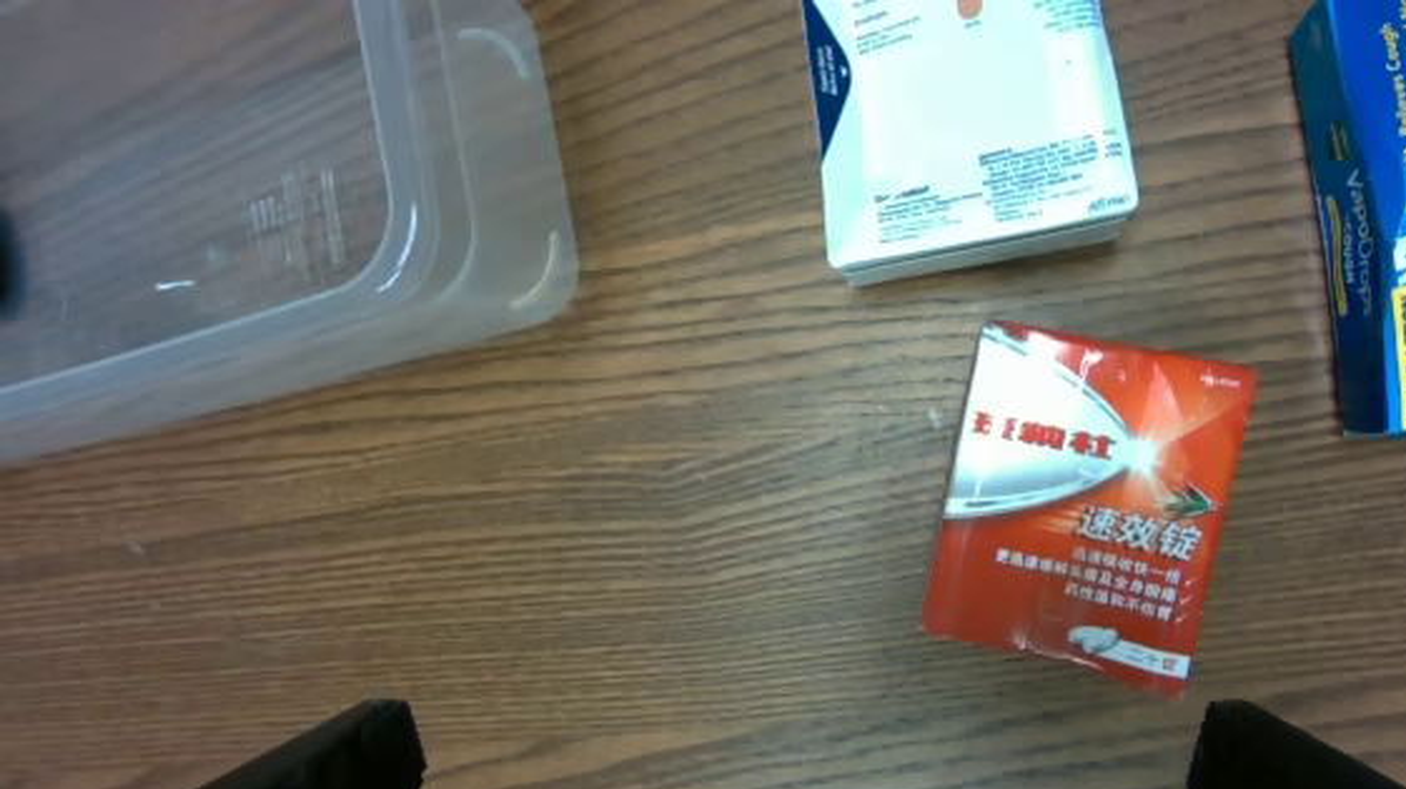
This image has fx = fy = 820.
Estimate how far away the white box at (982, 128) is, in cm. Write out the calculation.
Actual span ≈ 7.7 cm
Edge pixels: (818, 144), (1123, 115)
Span in pixels = √((1123 - 818)² + (144 - 115)²) = 306 px
Distance = focal length × actual span / span in pixels = 820 × 7.7 / 306 = 20.6 cm
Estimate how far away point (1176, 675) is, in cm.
20.6
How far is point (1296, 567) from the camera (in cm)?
22.8
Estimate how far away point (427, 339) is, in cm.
26.0
